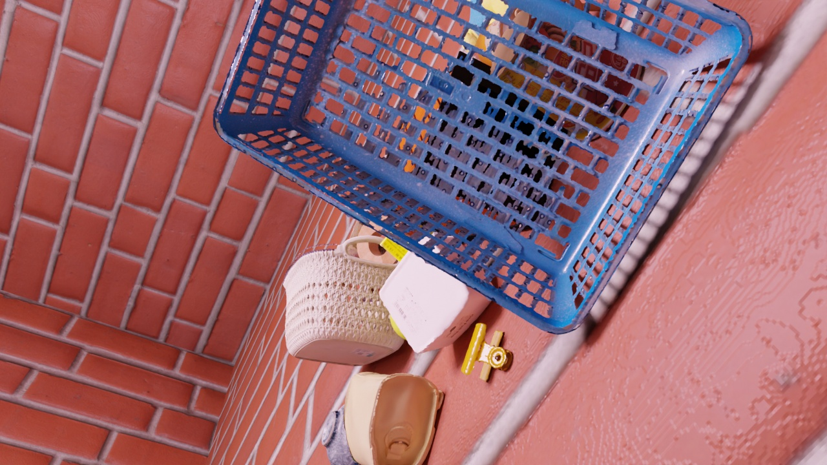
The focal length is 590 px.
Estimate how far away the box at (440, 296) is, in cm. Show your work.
Opposite edges: (386, 279), (466, 330)
Physical size ≈ 10.7 cm
Size in the image = sqrt((466 - 386)^2 + (330 - 279)^2) = 95 px
Distance from the camera = focal length * physical size / size in the image = 590 * 10.7 / 95 = 66.5 cm
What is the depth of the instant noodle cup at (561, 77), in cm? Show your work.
Opposite edges: (511, 15), (642, 76)
Physical size ≈ 13.7 cm
Size in the image = sqrt((642 - 511)^2 + (76 - 15)^2) = 145 px
Distance from the camera = focal length * physical size / size in the image = 590 * 13.7 / 145 = 55.7 cm
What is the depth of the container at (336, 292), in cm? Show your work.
Opposite edges: (355, 236), (354, 365)
Physical size ≈ 19.2 cm
Size in the image = sqrt((355 - 354)^2 + (365 - 236)^2) = 129 px
Distance from the camera = focal length * physical size / size in the image = 590 * 19.2 / 129 = 87.8 cm
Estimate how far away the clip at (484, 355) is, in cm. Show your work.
Opposite edges: (499, 330), (482, 380)
Physical size ≈ 5.1 cm
Size in the image = sqrt((499 - 482)^2 + (380 - 330)^2) = 53 px
Distance from the camera = focal length * physical size / size in the image = 590 * 5.1 / 53 = 56.8 cm
